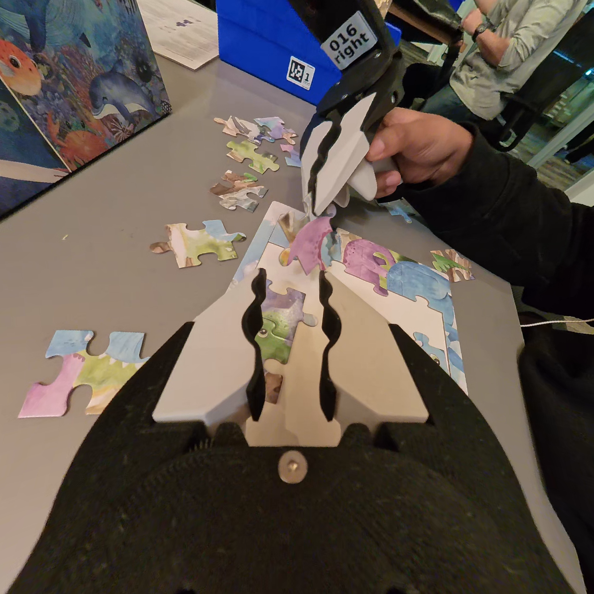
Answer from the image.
The spot at [513, 390] is how far from the camera?
(a) 9 inches
(b) 14 inches
(c) 22 inches
(d) 34 inches
a
How much distance separates the camera from the spot at [48, 45]?
(a) 7 inches
(b) 10 inches
a
Which is the far one, the paper seen at [183, 32] or the white puzzle tray seen at [414, 318]?
(a) the paper
(b) the white puzzle tray
a
Tell me the distance between the camera and the spot at [258, 380].
(a) 3 inches
(b) 5 inches
(c) 9 inches
a
what is distance of the picture box seen at [80, 80] to the camera
(a) 8 inches
(b) 2 inches
(c) 1 inch
(d) 4 inches
a
Okay, how far behind the spot at [119, 511] does the spot at [277, 161] sit?
(a) 18 inches
(b) 10 inches
b
What's the distance to the spot at [566, 12] from the camera position?
(a) 21 inches
(b) 42 inches
(c) 86 inches
b
Is the distance from the camera to the spot at [23, 546] smaller than the distance from the camera to the blue bin seen at [266, 41]?
(a) Yes
(b) No
a
